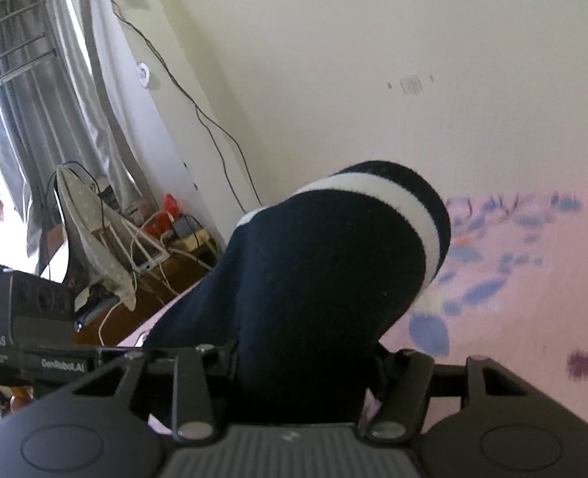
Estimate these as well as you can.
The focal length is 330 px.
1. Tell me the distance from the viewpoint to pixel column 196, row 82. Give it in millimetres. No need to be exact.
799
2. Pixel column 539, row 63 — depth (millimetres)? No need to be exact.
283
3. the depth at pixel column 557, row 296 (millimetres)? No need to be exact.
225
